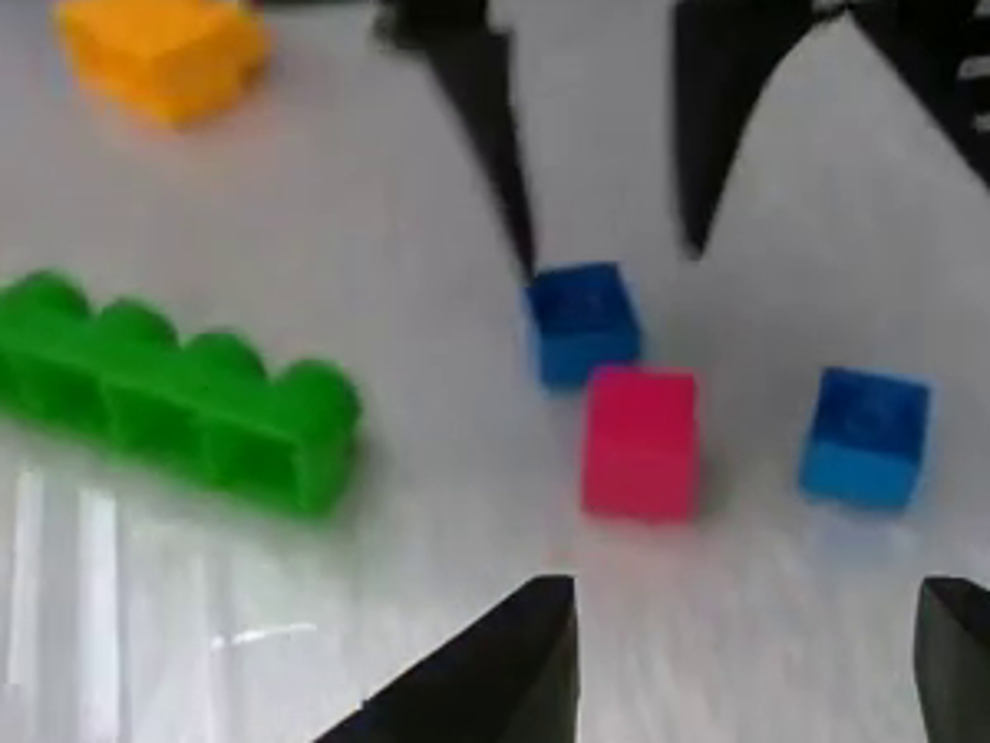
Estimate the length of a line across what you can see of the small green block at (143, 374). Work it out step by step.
Actual span ≈ 4.4 cm
Edges: (117, 454), (164, 313)
Span in the image = √((164 − 117)² + (454 − 313)²) = 149 px
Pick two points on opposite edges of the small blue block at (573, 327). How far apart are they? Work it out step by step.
Actual span ≈ 3.1 cm
Edges: (535, 335), (635, 315)
Span in the image = √((635 − 535)² + (335 − 315)²) = 102 px
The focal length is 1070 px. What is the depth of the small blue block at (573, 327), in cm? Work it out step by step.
Depth = focal length × actual span / span in the image = 1070 × 3.1 / 102 = 32.5 cm
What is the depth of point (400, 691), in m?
0.078
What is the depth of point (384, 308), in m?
0.357
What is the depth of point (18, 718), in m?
0.262
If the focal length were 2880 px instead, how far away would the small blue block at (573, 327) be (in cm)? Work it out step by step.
Depth = focal length × actual span / span in the image = 2880 × 3.1 / 102 = 87.5 cm
